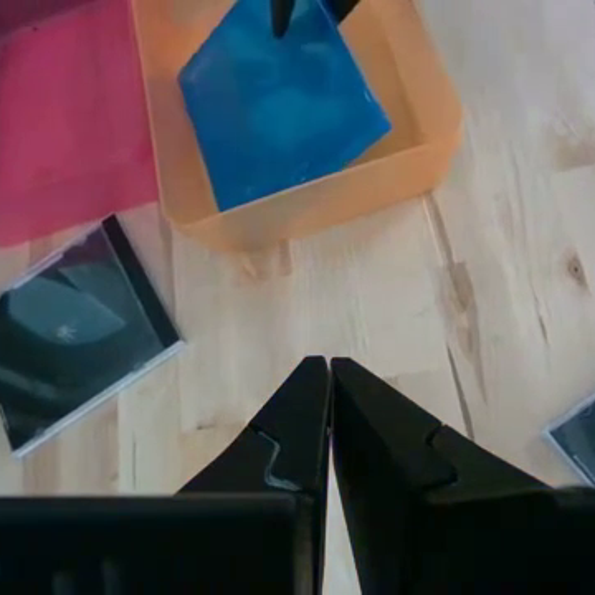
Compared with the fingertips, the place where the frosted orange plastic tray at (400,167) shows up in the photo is higher.
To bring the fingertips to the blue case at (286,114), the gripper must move 11 millimeters to the left, 43 millimeters up and 273 millimeters forward.
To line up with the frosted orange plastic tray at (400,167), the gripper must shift right.
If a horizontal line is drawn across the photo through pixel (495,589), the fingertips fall above it.
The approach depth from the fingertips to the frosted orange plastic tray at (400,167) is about 227 millimeters.
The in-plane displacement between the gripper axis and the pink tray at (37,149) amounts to 230 millimeters to the left and 10 millimeters up.
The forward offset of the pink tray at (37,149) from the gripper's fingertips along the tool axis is 386 millimeters.
